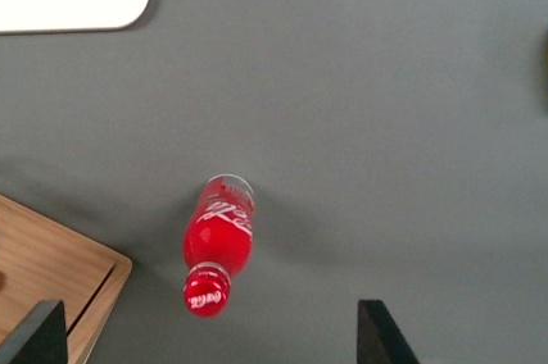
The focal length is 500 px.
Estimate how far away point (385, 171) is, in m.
0.462
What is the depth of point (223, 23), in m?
0.440
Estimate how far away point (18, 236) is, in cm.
42.4
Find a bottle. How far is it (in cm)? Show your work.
Pixel: (218, 241)
Edge pixels: (183, 244), (250, 247)
Span in pixels = sqrt((250 - 183)**2 + (247 - 244)**2) = 67 px
Actual span ~ 4.7 cm
Depth = focal length * actual span / span in pixels = 500 * 4.7 / 67 = 35.1 cm
